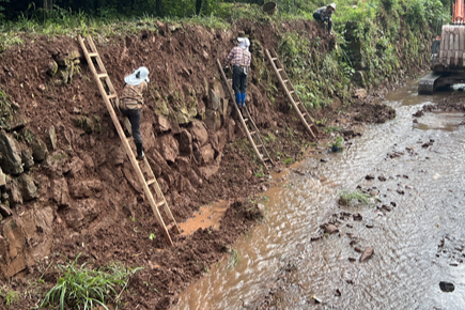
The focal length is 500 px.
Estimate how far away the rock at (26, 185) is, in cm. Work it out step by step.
Edges: (23, 172), (32, 199)
True size ≈ 35.4 cm
Size in pixels = √((32 - 23)² + (199 - 172)²) = 28 px
Distance = focal length · true size / size in pixels = 500 · 35.4 / 28 = 632.1 cm
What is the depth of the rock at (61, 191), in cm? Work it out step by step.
Edges: (57, 178), (62, 206)
True size ≈ 39.3 cm
Size in pixels = √((62 - 57)² + (206 - 178)²) = 28 px
Distance = focal length · true size / size in pixels = 500 · 39.3 / 28 = 701.8 cm
